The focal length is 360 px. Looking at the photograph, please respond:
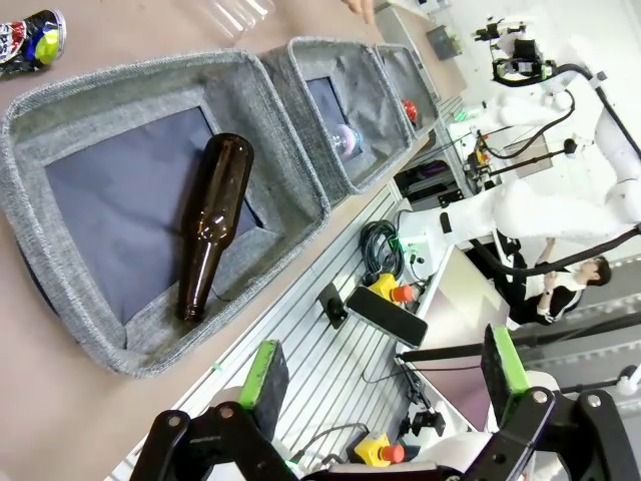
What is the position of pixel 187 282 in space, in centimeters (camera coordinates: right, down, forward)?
(-12.0, 3.2, 31.0)

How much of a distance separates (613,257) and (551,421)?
390.6cm

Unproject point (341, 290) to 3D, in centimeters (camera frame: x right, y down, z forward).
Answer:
(4.3, 9.4, 77.1)

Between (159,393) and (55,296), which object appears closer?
(55,296)

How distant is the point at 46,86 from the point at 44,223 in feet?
0.354

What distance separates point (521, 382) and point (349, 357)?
66.8cm

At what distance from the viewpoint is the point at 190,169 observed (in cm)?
36.6

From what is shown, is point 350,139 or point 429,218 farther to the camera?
point 429,218

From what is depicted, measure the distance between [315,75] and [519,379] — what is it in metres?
0.605

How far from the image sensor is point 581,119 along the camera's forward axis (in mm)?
2257

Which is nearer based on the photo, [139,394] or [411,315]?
[139,394]

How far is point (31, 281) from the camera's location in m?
0.223

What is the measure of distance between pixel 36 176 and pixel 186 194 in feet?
0.525

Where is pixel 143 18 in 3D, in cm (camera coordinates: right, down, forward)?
(-21.8, -28.0, 34.7)

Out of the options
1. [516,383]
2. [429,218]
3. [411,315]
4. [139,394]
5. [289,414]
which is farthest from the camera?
[429,218]

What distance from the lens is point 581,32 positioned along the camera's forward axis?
2.065 m

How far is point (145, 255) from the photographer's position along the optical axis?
0.307 m

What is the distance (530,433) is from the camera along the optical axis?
2.76 inches

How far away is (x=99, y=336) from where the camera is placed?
0.198 metres

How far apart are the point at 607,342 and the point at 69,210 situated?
3347mm

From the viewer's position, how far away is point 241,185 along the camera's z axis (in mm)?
357

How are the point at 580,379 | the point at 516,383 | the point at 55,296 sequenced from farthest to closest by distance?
the point at 580,379 > the point at 55,296 > the point at 516,383

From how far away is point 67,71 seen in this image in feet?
0.878
